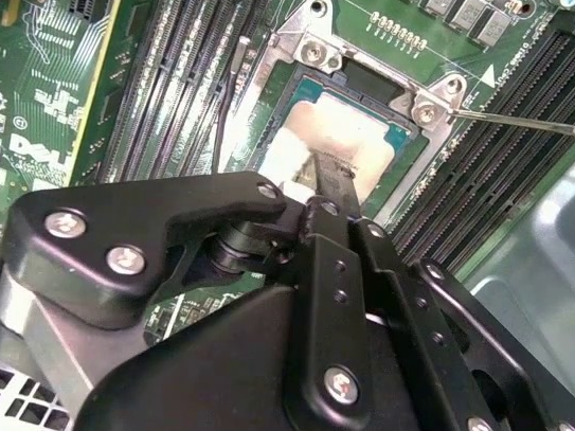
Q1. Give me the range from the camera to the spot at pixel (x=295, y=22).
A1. It's roughly 14.0 centimeters from the lens.

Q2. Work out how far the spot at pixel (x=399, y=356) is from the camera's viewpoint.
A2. It's 8.4 centimeters away.

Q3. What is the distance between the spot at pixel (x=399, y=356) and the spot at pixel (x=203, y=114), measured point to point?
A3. I get 11.3 centimeters.

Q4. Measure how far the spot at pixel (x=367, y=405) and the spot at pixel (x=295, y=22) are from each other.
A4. Straight line: 12.2 centimeters.

